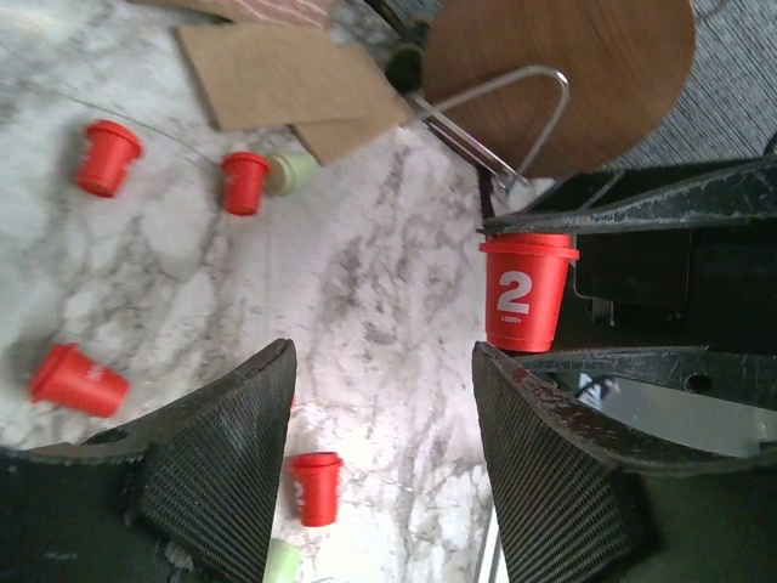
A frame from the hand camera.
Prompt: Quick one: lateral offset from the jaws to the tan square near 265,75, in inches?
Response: Left 4.0 inches

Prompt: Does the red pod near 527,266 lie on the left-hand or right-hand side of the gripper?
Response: Right

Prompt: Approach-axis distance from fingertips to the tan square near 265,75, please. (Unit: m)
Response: About 0.330 meters

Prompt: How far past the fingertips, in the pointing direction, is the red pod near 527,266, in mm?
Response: About 33 millimeters

